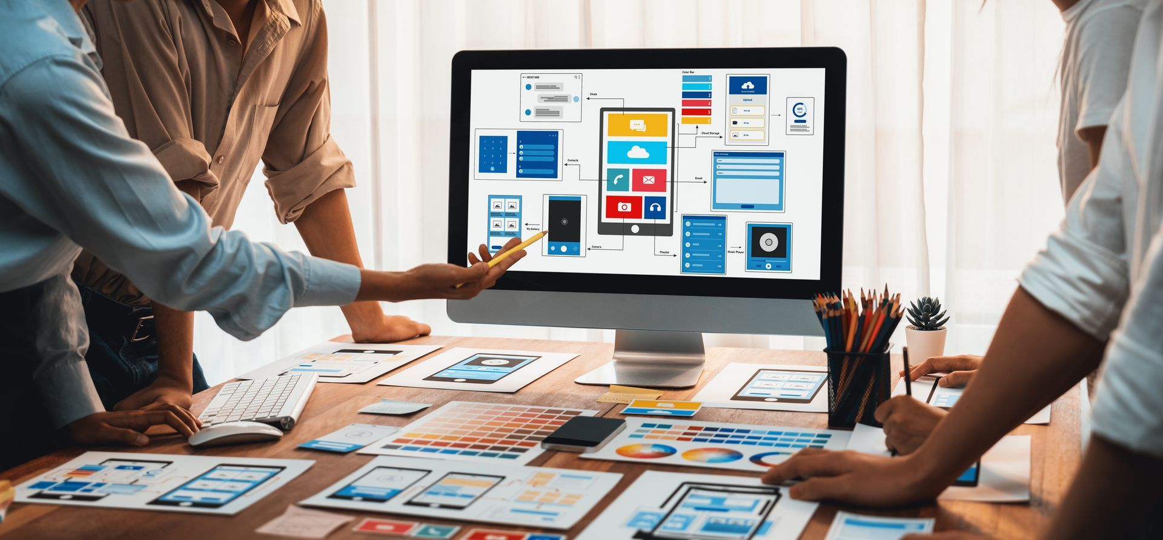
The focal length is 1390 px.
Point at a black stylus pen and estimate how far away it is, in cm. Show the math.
Location: (906, 379)
Edges: (896, 454), (907, 347)
Size in the image = √((907 - 896)² + (454 - 347)²) = 108 px
True size ≈ 13.0 cm
Depth = focal length · true size / size in the image = 1390 · 13.0 / 108 = 167.3 cm
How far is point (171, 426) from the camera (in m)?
1.737
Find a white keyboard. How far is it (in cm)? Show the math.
Location: (261, 401)
Edges: (198, 417), (314, 388)
Size in the image = √((314 - 198)² + (417 - 388)²) = 120 px
True size ≈ 16.0 cm
Depth = focal length · true size / size in the image = 1390 · 16.0 / 120 = 185.3 cm
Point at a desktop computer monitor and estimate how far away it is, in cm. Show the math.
Location: (650, 194)
Edges: (451, 184), (842, 204)
Size in the image = √((842 - 451)² + (204 - 184)²) = 392 px
True size ≈ 55.7 cm
Depth = focal length · true size / size in the image = 1390 · 55.7 / 392 = 197.5 cm
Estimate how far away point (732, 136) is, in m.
1.959
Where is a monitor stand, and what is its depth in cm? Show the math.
Location: (652, 360)
Edges: (575, 380), (705, 352)
Size in the image = √((705 - 575)² + (380 - 352)²) = 133 px
True size ≈ 19.9 cm
Depth = focal length · true size / size in the image = 1390 · 19.9 / 133 = 208.0 cm
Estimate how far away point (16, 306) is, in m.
1.692
